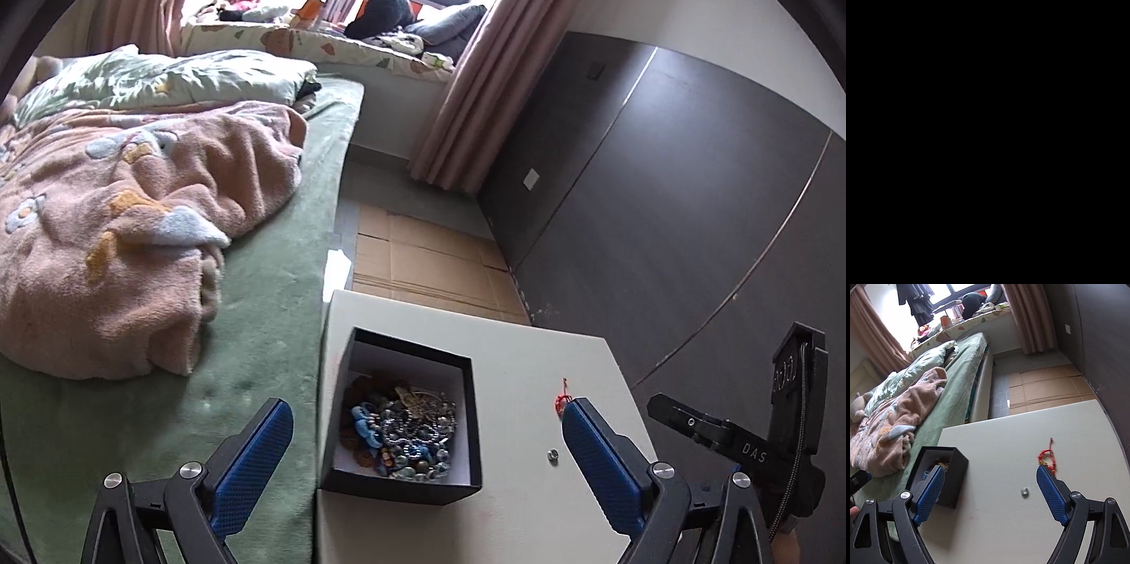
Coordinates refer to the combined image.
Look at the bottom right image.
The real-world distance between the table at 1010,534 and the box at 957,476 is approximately 15.0 cm.
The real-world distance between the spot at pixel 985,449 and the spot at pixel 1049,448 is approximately 13.9 cm.
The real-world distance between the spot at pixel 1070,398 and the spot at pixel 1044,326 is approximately 92.0 cm.
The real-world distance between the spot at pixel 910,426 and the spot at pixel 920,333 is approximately 241.6 cm.
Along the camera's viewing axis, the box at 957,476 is 25.4 cm out.
